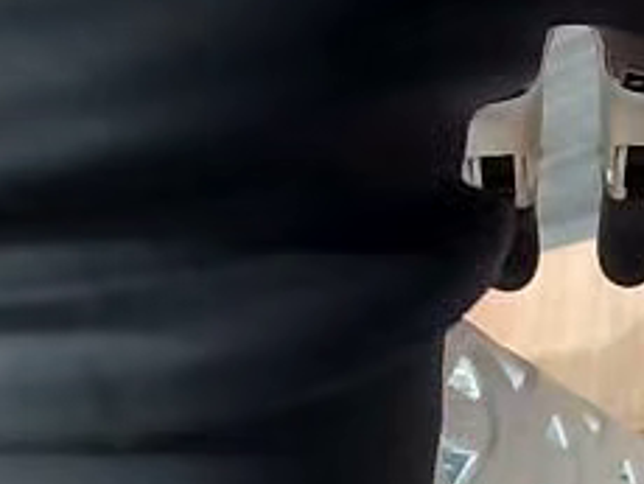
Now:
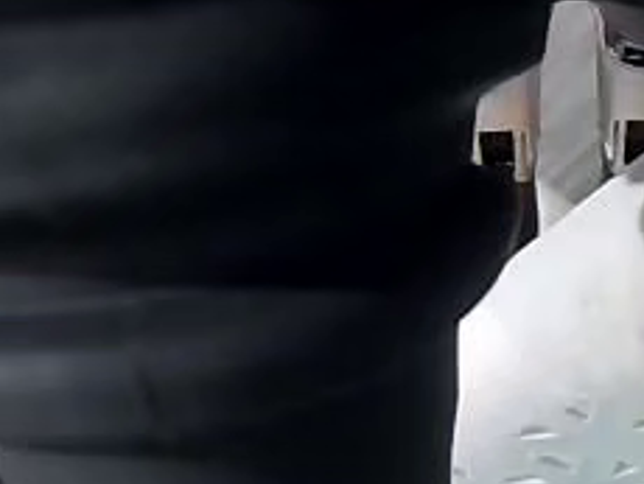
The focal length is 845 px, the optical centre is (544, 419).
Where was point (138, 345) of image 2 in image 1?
on the gripper
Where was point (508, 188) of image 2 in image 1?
on the gripper
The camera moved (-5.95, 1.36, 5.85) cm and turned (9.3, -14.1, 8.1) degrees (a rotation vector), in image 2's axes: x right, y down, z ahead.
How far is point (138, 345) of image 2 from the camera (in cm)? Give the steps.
Match in image 1: it moves with the camera, so can't triangulate
Depth ≈ 4.9 cm
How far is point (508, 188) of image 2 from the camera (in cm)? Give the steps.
Match in image 1: it moves with the camera, so can't triangulate
Depth ≈ 6.2 cm
